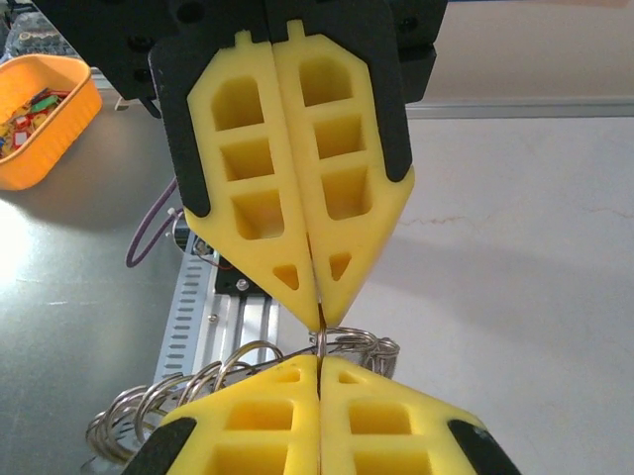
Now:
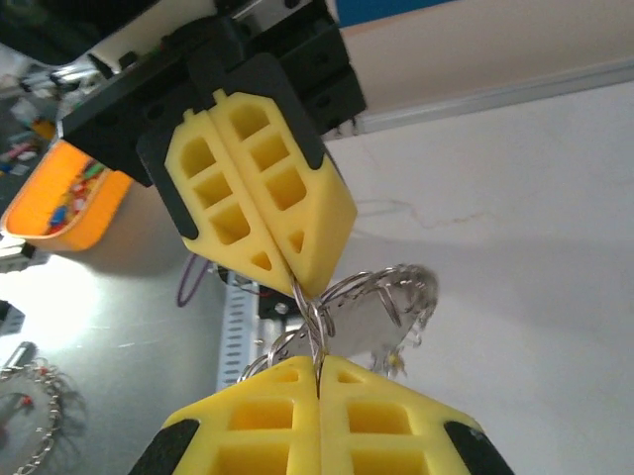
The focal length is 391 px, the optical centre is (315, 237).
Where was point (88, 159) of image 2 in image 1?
[42, 90]
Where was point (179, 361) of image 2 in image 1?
[118, 328]
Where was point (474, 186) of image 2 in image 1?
[453, 190]
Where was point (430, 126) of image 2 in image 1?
[417, 124]
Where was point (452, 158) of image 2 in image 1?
[435, 159]
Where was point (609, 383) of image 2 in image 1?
[560, 398]
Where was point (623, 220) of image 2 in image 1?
[588, 244]
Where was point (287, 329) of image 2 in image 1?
[246, 308]
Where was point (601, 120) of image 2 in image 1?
[577, 148]
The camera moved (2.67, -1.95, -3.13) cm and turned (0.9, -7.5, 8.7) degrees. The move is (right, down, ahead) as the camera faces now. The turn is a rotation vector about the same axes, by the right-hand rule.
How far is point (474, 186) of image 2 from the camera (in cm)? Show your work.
Same point in image 1: (453, 190)
Lens distortion: small
With the camera's turn undone = (453, 190) rotated by (-0.9, 7.5, -8.7) degrees = (504, 168)
Disparity in x = 504 - 474 = 30 px
Pixels from centre = 504 - 315 = 189 px
Depth = (focal length * move right - pixels from centre * move ahead) / disparity = (391 * 2.67 - 189 * (-3.13)) / 30 = (1043.97 - (-591.57)) / 30 = 1635.54 / 30 = 54.5 cm
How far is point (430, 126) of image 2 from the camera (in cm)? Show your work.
Same point in image 1: (417, 124)
Lens distortion: small
With the camera's turn undone = (417, 124) rotated by (-0.9, 7.5, -8.7) degrees = (454, 108)
Disparity in x = 454 - 430 = 24 px
Pixels from centre = 454 - 315 = 139 px
Depth = (focal length * move right - pixels from centre * move ahead) / disparity = (391 * 2.67 - 139 * (-3.13)) / 24 = (1043.97 - (-435.07)) / 24 = 1479.04 / 24 = 61.6 cm
